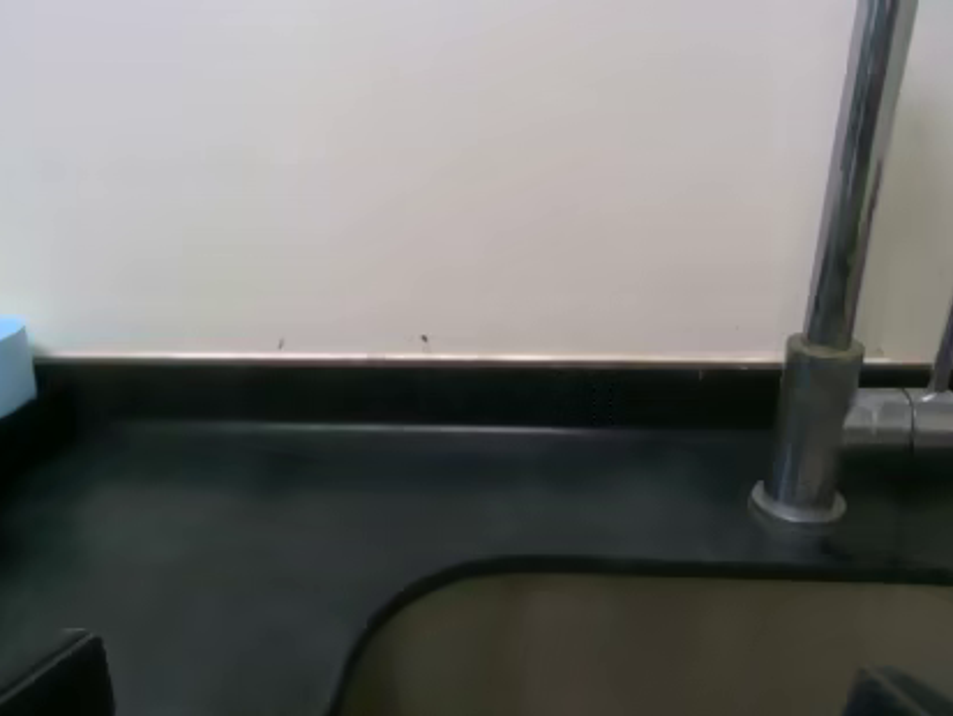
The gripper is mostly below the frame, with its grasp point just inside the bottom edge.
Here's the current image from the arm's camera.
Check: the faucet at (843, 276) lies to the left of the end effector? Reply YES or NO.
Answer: NO
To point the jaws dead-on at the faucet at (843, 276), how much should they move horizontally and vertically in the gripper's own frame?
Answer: right 172 millimeters, then down 33 millimeters
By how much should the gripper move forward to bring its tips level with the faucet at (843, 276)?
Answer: 287 millimeters
